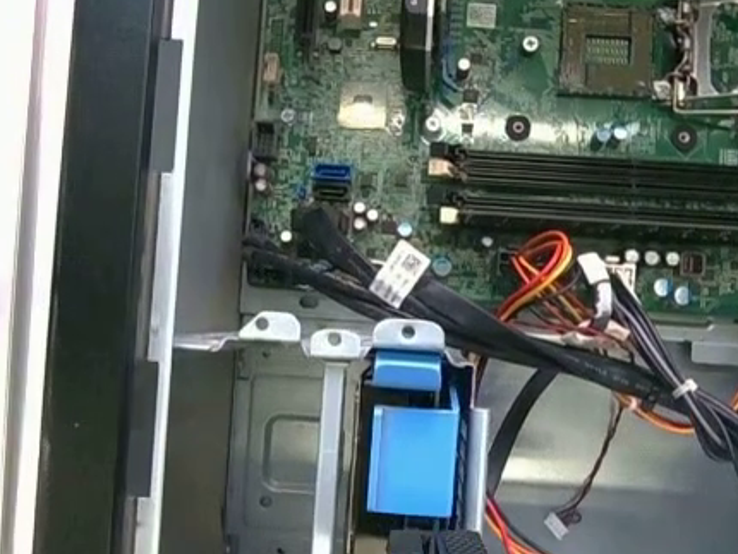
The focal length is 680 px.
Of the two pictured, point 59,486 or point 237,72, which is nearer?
point 59,486

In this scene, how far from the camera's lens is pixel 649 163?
0.977 feet

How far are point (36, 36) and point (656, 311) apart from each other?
327 mm

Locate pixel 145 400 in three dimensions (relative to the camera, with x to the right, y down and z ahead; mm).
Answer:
(-52, 29, 159)

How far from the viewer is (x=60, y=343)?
155 millimetres

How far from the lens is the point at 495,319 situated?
232 millimetres

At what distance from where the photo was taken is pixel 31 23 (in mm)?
347

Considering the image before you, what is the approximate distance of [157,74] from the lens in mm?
162

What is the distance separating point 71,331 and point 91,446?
26 millimetres

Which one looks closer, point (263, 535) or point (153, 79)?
point (153, 79)

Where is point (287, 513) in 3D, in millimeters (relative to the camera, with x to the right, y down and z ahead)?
(-38, 112, 319)

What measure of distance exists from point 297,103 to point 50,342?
7.47 inches

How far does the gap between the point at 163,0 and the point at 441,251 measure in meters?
0.17

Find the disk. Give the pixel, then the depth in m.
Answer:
[407, 457], 0.165 m

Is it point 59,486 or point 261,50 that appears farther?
point 261,50

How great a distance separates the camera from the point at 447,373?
0.17m

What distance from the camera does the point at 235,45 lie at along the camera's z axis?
0.28 meters

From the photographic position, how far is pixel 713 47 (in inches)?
12.07
